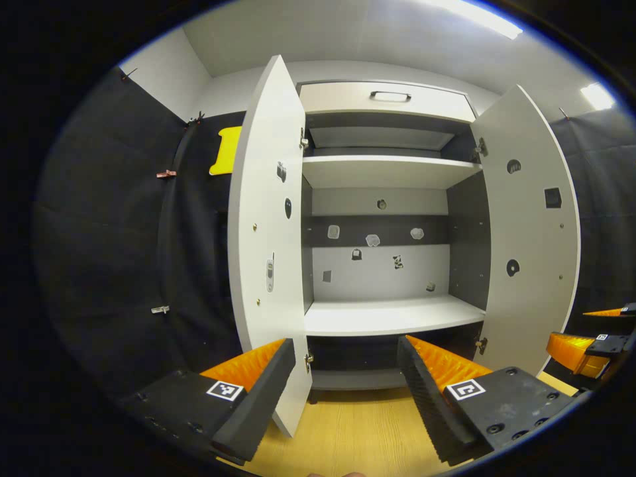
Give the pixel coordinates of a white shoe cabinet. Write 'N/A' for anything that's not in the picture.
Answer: (386,172)
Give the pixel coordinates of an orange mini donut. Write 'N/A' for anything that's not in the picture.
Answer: N/A
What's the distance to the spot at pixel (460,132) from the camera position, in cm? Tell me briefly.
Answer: Roughly 46.7 cm.
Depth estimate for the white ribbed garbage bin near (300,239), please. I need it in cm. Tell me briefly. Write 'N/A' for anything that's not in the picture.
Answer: N/A
